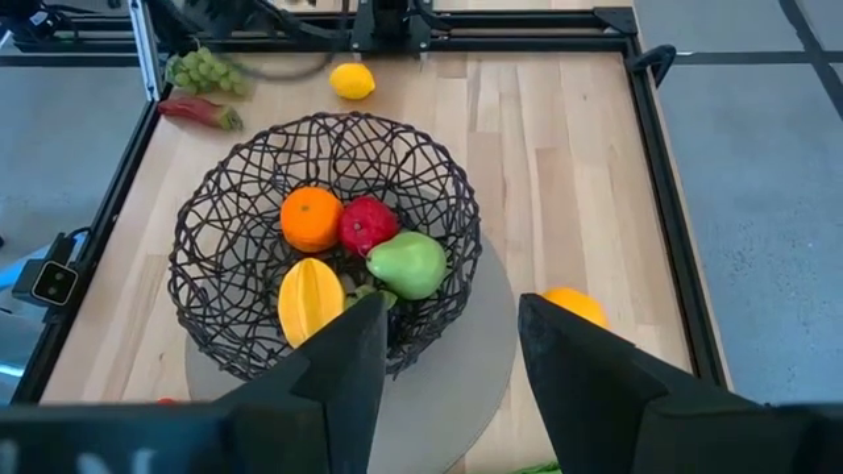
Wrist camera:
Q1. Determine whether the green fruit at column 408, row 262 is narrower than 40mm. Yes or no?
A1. no

